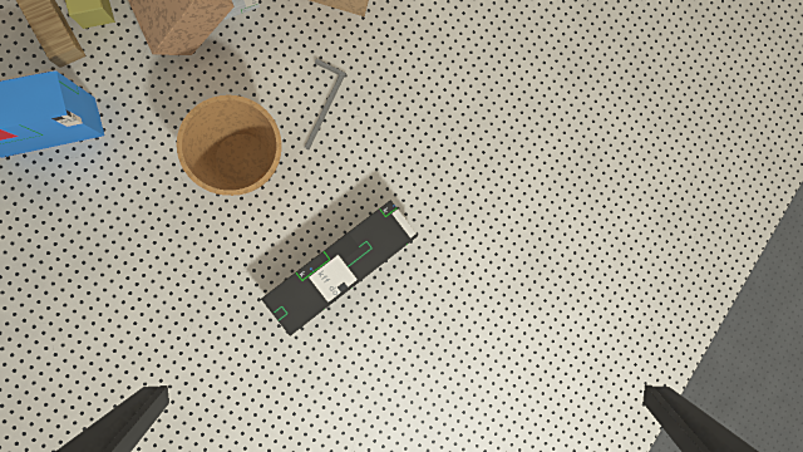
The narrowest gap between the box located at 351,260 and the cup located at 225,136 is 7.4 cm.
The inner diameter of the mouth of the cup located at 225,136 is 7.3 cm.
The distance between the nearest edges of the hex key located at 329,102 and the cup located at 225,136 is 3.0 cm.
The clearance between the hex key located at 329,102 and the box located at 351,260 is 8.4 cm.
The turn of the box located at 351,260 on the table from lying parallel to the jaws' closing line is 38°.
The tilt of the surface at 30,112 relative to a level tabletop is 0°.
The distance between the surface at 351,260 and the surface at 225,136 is 16.2 cm.
